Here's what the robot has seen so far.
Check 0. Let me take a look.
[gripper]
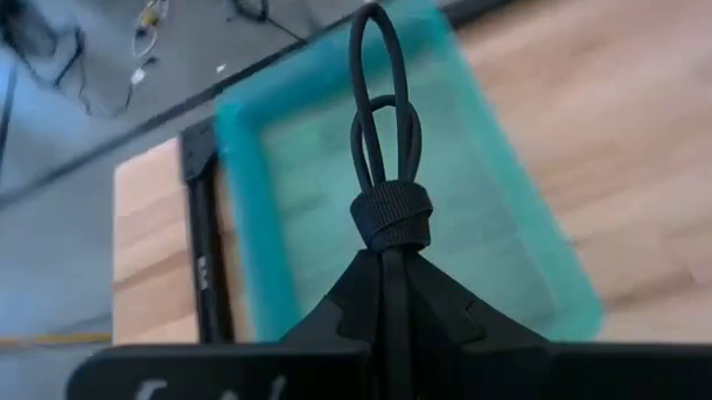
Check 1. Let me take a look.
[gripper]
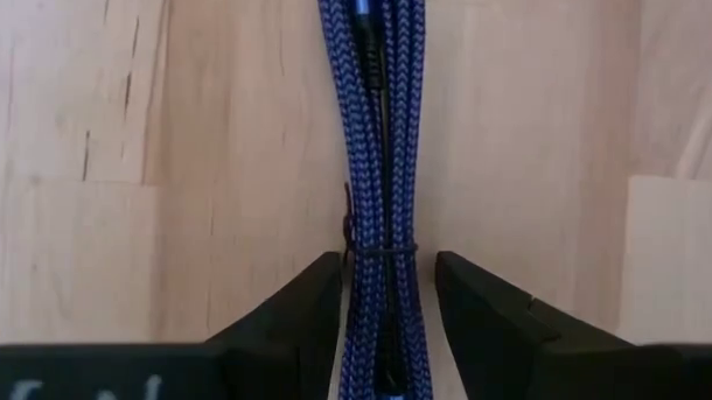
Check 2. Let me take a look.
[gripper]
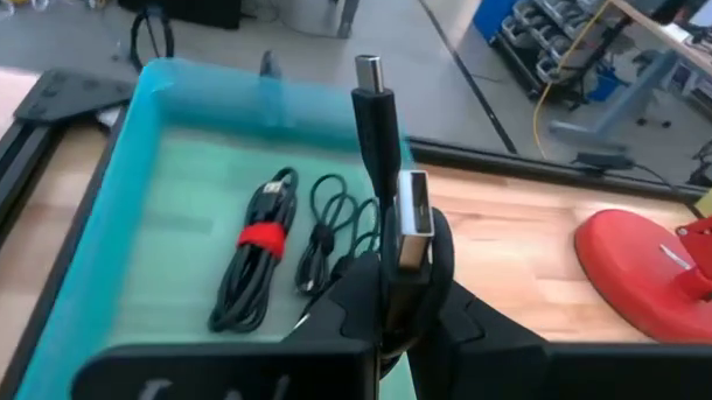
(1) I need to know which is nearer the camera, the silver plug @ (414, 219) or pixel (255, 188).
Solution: the silver plug @ (414, 219)
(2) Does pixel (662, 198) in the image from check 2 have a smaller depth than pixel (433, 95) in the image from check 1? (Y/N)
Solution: N
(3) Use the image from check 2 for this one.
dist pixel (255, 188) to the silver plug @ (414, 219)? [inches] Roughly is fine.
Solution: 10 in
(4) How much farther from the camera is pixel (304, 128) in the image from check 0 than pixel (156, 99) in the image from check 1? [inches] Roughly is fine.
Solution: 10 in
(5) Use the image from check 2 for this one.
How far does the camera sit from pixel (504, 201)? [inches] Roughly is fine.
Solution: 16 in
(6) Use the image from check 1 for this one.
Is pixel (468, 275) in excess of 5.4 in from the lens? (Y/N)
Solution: N
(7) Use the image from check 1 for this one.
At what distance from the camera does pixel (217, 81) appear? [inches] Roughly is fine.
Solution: 4 in
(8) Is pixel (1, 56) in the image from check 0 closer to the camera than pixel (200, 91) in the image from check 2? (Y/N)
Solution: N
